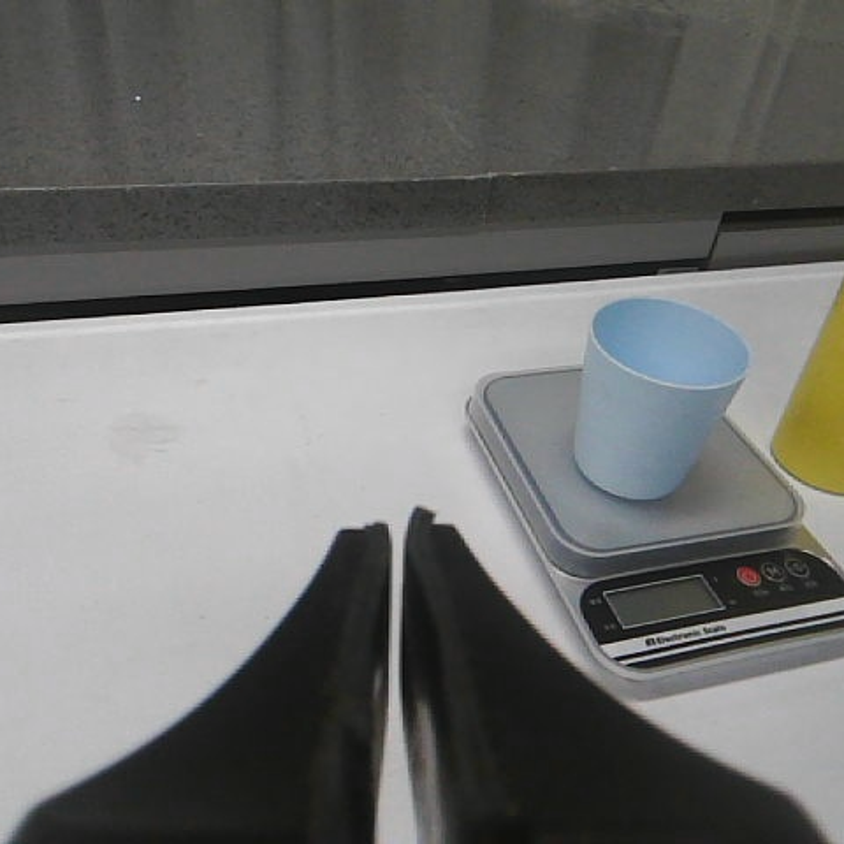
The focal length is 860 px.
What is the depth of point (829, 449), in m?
0.504
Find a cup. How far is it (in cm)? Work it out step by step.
Pixel: (649, 350)
Opposite edges: (600, 485), (689, 306)
Apparent size = sqrt((689 - 600)^2 + (485 - 306)^2) = 200 px
Actual size ≈ 10.0 cm
Distance = focal length * actual size / apparent size = 860 * 10.0 / 200 = 43.0 cm
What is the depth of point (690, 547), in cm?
42.4
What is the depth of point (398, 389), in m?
0.560
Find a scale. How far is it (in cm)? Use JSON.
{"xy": [700, 579], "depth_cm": 42.2}
